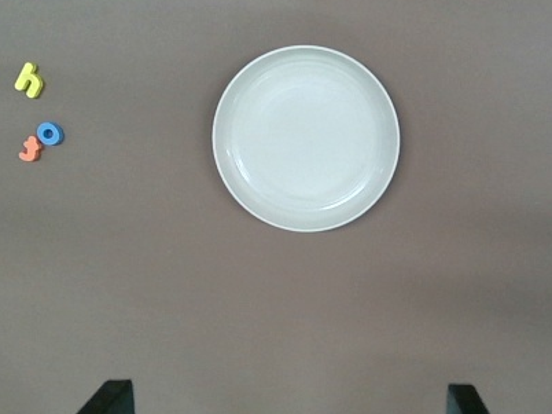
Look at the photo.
what is distance of the spot at pixel (21, 384) to the camera
Answer: 72.2 cm
what is distance of the spot at pixel (69, 303) to the camera
Answer: 68.1 cm
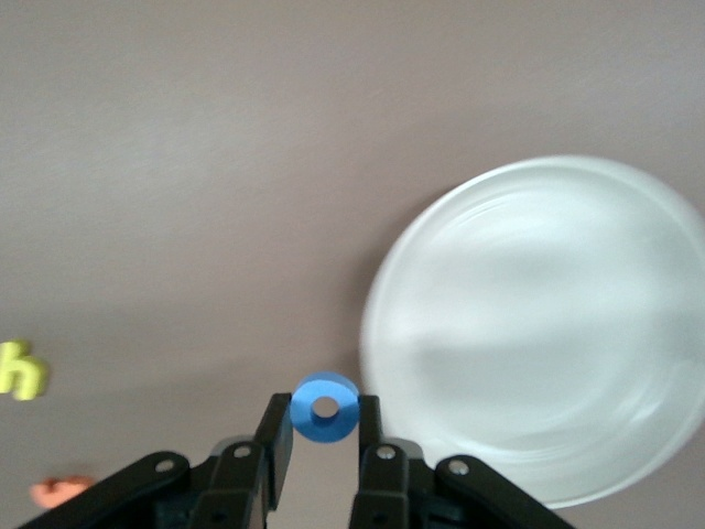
what is distance of the spot at pixel (398, 400) to the camera
Answer: 24.2 cm
what is distance of the spot at pixel (372, 98) to the camera
Answer: 23.7 cm
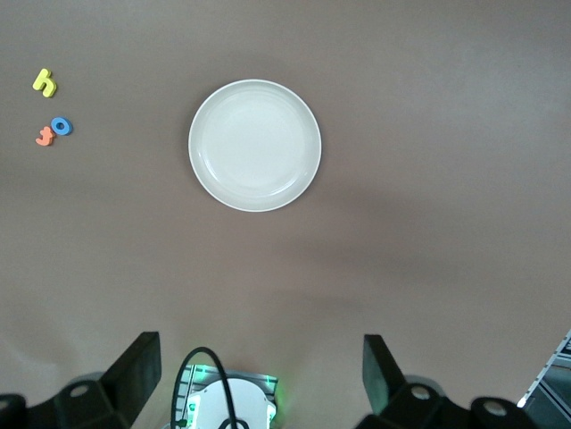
what is distance of the spot at pixel (126, 168) to the camera
Answer: 54.0 cm
what is distance of the spot at pixel (293, 190) to the camera
Answer: 55.5 cm
